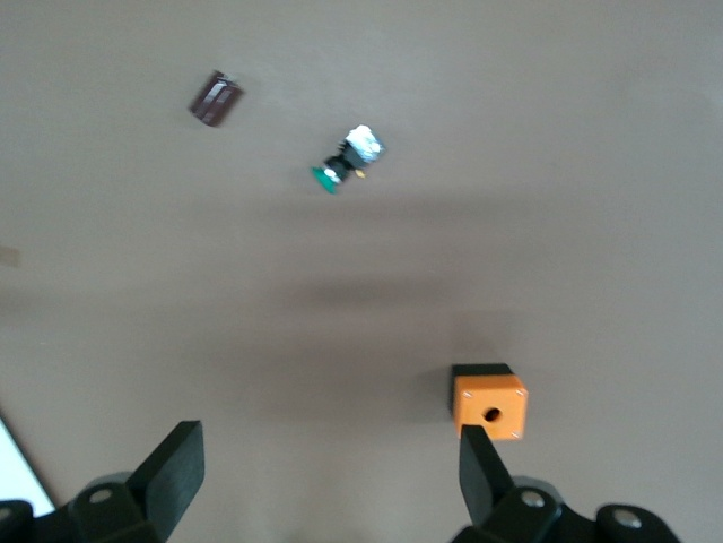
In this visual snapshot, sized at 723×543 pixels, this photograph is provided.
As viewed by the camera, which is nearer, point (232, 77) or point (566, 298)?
point (232, 77)

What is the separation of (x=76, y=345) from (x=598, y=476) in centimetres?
74.3

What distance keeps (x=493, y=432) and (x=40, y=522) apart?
0.509m

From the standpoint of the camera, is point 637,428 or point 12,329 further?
point 637,428

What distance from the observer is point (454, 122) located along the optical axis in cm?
48.1

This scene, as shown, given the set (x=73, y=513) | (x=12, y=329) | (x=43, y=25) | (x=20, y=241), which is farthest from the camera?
(x=12, y=329)

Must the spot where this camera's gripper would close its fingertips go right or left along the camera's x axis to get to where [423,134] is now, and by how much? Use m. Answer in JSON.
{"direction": "right", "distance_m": 0.076}

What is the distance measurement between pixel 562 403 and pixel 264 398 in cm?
40.3

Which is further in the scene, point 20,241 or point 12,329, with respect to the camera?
point 12,329

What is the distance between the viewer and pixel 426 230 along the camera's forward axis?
518 mm

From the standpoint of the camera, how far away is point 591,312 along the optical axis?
555 millimetres

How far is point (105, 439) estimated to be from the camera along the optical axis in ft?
1.952

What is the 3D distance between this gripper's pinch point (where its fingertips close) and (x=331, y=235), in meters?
0.369

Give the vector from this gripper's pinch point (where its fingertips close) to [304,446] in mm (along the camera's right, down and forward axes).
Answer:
(-73, 181, 443)

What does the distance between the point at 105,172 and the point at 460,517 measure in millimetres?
668

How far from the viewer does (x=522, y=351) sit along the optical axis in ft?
1.868

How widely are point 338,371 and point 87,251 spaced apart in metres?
0.338

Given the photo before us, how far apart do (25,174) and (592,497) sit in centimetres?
86.2

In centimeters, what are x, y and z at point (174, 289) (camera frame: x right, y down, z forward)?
(-23.2, 1.9, 53.2)

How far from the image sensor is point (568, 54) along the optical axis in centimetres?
46.3

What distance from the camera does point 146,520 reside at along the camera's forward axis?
0.114m

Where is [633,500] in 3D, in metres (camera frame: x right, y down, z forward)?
(0.403, 0.341, 0.649)

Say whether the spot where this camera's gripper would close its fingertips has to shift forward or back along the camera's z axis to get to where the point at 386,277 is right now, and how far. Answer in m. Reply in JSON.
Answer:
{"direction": "forward", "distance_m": 0.371}

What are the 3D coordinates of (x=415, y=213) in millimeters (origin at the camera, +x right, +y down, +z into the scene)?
(59, -70, 511)

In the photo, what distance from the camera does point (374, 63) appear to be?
0.461m

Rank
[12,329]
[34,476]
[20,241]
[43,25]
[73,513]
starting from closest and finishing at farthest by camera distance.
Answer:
[73,513], [43,25], [20,241], [12,329], [34,476]

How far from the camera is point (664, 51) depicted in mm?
465
